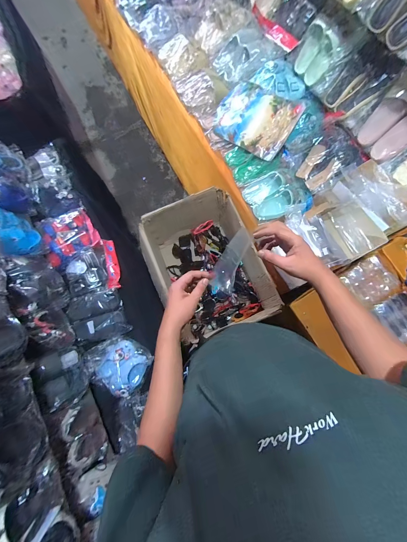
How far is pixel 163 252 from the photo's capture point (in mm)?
1073

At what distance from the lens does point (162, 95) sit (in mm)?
1137

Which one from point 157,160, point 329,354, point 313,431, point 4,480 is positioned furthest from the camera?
point 157,160

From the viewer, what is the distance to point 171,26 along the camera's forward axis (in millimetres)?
1097

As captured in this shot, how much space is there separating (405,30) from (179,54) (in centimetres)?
88.4

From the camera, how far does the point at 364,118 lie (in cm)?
81.1

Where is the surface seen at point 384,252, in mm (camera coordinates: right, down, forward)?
(699, -71, 862)

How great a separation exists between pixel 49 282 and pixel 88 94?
2095 millimetres

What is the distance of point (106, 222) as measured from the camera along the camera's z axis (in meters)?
1.029

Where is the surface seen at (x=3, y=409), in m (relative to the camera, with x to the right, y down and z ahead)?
(-0.350, 0.242, 0.389)

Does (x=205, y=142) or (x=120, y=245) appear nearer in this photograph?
(x=205, y=142)

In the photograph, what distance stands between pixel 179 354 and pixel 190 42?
137.3 centimetres

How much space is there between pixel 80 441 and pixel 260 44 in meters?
1.578

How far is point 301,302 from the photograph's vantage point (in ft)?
2.864

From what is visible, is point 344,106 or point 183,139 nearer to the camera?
point 344,106

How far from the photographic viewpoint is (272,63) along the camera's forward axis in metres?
0.919

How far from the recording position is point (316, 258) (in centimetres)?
43.7

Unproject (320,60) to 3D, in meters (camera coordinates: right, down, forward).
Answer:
(0.446, -0.803, 0.850)

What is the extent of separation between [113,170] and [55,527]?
191.6 cm

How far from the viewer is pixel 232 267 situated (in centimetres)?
101.3

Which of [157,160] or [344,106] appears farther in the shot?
[157,160]

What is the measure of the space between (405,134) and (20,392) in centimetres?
128.6

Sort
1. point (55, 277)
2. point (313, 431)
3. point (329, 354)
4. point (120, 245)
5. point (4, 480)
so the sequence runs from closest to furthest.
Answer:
1. point (313, 431)
2. point (4, 480)
3. point (55, 277)
4. point (329, 354)
5. point (120, 245)
